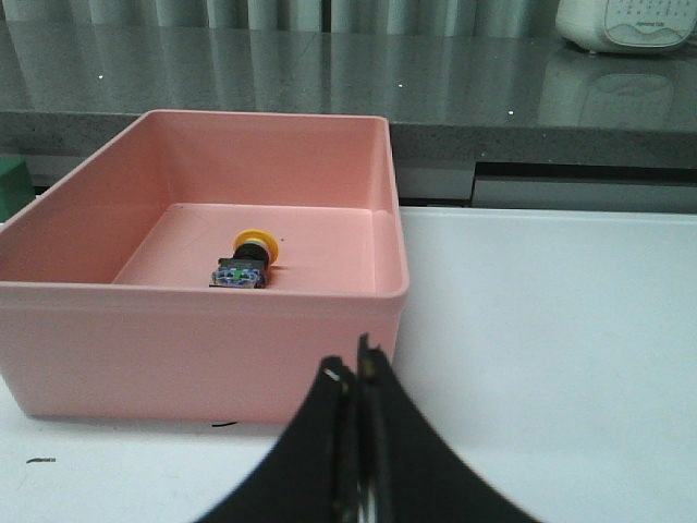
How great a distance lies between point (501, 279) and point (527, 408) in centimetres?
15.0

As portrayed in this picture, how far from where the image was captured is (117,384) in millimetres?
302

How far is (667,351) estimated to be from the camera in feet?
1.276

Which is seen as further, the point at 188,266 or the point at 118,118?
the point at 118,118

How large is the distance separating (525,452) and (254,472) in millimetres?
276

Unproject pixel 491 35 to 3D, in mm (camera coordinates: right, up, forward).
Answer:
(298, 435, 1101)

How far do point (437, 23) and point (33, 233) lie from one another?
96.6 centimetres

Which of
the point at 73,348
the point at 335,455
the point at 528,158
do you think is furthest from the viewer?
the point at 528,158

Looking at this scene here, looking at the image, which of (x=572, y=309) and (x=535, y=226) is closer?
(x=572, y=309)

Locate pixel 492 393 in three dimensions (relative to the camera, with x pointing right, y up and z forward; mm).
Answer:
(96, -94, 349)

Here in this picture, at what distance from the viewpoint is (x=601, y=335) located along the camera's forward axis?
15.90 inches

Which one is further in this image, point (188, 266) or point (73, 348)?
point (188, 266)

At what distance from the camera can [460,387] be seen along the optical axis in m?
0.353

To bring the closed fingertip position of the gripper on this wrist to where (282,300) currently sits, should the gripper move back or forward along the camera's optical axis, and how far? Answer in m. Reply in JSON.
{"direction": "forward", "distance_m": 0.150}

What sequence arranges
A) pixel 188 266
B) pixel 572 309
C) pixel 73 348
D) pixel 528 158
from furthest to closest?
1. pixel 528 158
2. pixel 188 266
3. pixel 572 309
4. pixel 73 348

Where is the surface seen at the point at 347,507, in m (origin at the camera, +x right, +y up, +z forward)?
(0.000, -0.037, 0.078)

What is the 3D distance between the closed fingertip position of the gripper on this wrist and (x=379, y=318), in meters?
0.156

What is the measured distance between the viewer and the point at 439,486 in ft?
0.223

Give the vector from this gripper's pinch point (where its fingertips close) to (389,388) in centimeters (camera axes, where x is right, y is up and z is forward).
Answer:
(0.5, 0.7, -2.1)

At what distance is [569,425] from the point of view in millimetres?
327

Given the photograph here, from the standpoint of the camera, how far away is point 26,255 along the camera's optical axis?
336mm

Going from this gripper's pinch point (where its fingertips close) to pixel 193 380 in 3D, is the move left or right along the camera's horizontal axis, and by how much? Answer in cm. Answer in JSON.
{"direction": "left", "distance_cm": 8.7}

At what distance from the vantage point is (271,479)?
0.071 metres

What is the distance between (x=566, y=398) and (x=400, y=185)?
30.9 cm

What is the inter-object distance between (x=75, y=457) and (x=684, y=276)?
0.492m

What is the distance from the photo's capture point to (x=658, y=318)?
0.423 meters

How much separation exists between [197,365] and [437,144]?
36.2 centimetres
